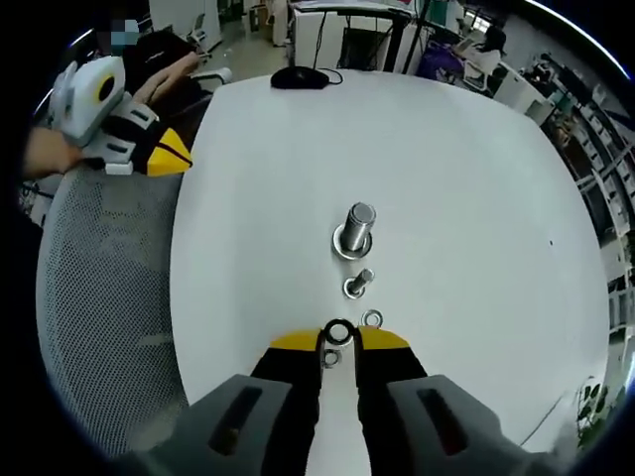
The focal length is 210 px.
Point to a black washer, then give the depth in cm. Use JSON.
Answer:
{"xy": [338, 331], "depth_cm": 17.1}

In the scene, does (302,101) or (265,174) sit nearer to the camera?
(265,174)

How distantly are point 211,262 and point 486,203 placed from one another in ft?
1.188

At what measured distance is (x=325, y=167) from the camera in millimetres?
243

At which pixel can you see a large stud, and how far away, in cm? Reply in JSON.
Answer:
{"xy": [355, 230], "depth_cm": 15.1}

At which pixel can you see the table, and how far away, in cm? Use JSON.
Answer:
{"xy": [446, 178], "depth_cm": 25.3}

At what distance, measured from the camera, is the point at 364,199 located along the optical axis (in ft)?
0.746

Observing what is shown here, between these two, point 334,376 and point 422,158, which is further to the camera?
point 422,158

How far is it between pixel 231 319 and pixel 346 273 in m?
0.118

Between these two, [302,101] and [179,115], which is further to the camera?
[179,115]

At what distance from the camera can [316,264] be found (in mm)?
196

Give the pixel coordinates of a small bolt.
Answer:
[359,283]

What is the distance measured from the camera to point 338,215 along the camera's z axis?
0.714 feet

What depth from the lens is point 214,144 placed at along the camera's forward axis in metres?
0.256

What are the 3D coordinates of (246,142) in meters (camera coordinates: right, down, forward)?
(-0.117, -0.130, 0.257)

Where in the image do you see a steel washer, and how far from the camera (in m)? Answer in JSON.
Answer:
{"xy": [372, 318], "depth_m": 0.178}

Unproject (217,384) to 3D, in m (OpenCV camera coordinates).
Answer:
(-0.107, 0.142, 0.140)

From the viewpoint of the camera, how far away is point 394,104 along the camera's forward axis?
318 mm

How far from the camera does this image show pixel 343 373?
6.16 inches

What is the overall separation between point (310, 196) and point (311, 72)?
0.278 meters

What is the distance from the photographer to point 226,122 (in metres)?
0.277

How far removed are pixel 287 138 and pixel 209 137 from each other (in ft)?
0.431
